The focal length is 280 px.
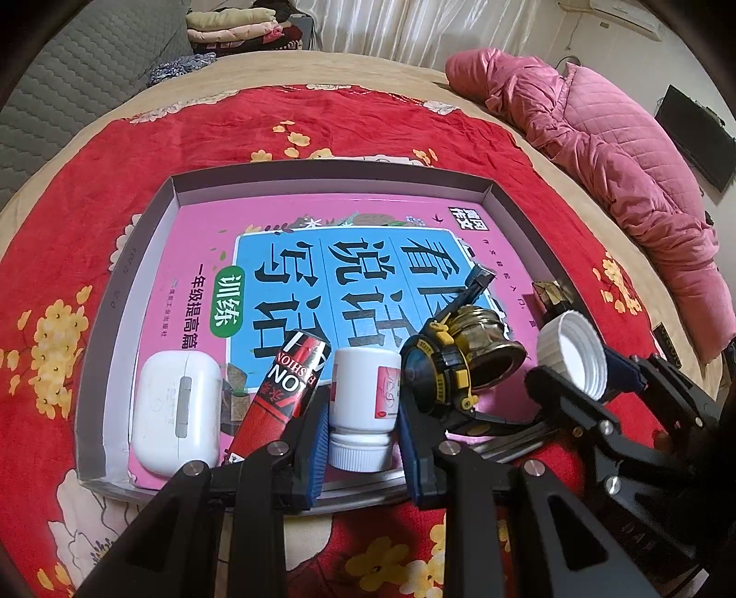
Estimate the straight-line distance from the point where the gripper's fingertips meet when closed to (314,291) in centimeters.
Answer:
6.8

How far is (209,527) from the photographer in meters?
0.052

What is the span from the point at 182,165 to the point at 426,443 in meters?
0.319

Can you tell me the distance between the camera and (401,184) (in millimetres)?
230

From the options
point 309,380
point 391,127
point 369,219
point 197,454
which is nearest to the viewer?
point 197,454

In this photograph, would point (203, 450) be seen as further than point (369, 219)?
No

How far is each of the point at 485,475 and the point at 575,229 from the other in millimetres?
399

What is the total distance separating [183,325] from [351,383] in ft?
0.353

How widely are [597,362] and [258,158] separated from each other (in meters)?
0.312

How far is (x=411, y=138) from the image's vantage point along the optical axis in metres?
0.318

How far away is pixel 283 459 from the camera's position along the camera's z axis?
73mm

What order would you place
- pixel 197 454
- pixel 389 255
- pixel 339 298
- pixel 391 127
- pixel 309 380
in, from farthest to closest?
pixel 391 127 > pixel 389 255 > pixel 339 298 > pixel 309 380 > pixel 197 454

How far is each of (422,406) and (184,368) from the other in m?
0.104

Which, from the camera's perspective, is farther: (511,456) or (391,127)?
(391,127)

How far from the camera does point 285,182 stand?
0.206 metres

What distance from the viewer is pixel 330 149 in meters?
0.257

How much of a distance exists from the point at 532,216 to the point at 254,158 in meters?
0.312

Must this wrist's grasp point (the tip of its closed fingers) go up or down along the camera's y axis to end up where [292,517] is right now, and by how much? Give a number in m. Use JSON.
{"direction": "down", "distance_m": 0.053}

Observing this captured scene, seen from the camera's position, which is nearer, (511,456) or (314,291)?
(511,456)

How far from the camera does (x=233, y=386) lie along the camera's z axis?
12.5 centimetres

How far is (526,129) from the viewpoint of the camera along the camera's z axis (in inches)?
21.19

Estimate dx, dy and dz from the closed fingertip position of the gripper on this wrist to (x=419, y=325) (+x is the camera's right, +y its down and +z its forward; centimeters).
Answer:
(3.2, -3.3, 3.1)

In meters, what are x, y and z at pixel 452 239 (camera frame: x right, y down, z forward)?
(0.071, -0.067, 0.215)

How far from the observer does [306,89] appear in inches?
15.18

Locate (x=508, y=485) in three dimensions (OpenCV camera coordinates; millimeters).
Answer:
(40, 46, 63)

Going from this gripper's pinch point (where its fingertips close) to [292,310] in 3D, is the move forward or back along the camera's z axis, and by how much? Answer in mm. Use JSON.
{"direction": "forward", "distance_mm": 23}

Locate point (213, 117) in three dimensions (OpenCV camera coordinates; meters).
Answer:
(-0.213, -0.287, 0.275)
